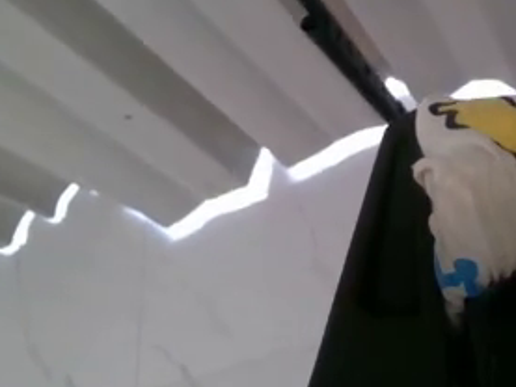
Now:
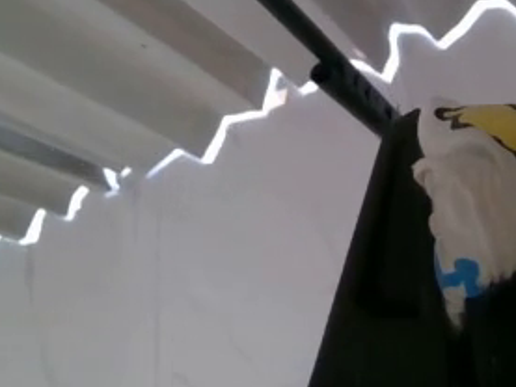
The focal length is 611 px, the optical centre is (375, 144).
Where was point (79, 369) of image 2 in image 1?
[61, 347]
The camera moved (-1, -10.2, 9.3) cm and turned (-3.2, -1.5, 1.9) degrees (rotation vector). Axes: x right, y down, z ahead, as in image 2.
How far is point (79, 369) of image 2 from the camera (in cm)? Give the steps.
In image 1: (61, 347)
Lens distortion: small
Without the rotation = (61, 347) rotated by (3.2, 1.5, -1.9) degrees = (92, 317)
Disparity in y = 317 - 369 = -52 px
Pixels from centre = 317 - 144 = 173 px
Depth = (focal length · move down - pixels from centre · move ahead) / disparity = (611 · (-10.2) - 173 · 9.3) / (-52) = (-6232.2 - 1608.9) / (-52) = -7841.1 / (-52) = 150.8 cm
